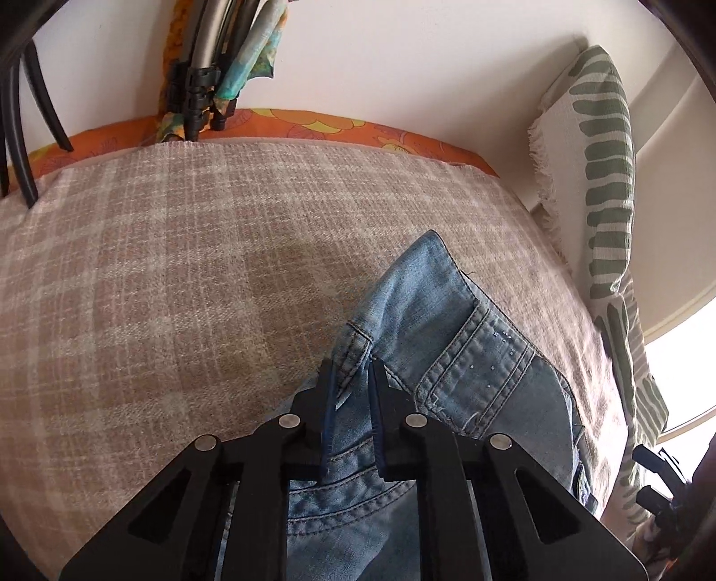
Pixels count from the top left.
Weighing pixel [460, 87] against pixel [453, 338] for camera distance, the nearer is pixel [453, 338].
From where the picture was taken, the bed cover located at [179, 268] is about 12.0 centimetres away.
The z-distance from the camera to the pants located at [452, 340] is 12.8 centimetres.
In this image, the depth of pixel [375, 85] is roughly 26.8 centimetres.
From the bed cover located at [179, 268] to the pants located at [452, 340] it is 14.2 centimetres.
